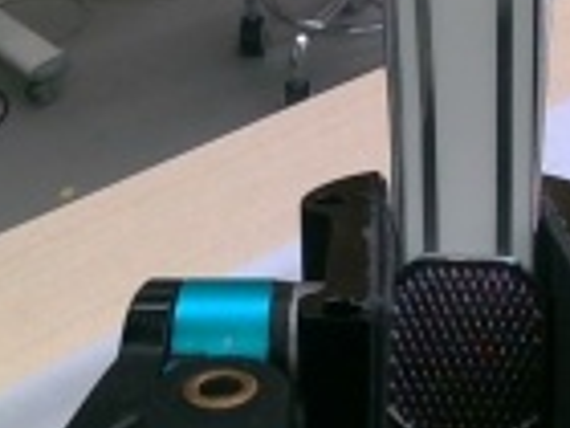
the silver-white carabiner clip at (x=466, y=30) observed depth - 0.088 m
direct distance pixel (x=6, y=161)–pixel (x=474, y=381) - 1.369 m
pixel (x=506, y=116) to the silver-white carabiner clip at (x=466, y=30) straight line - 0.010 m
